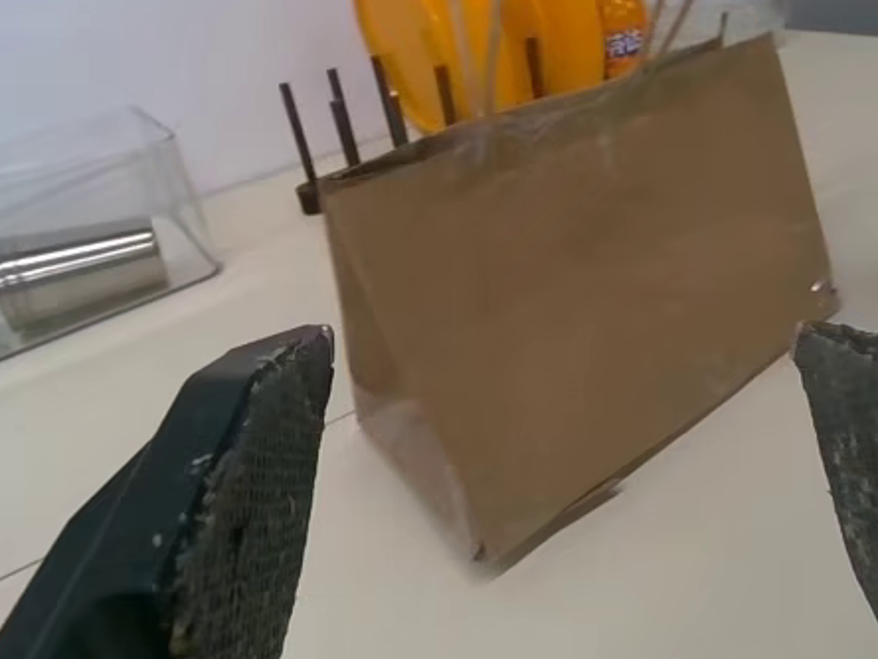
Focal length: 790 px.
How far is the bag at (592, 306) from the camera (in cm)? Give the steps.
Real span ≈ 12.5 cm
Edges: (523, 107), (645, 456)
Span in the image = √((645 - 523)² + (456 - 107)²) = 370 px
Distance from the camera = focal length · real span / span in the image = 790 · 12.5 / 370 = 26.7 cm
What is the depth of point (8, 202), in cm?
54.5
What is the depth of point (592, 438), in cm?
26.0
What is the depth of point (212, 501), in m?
0.064
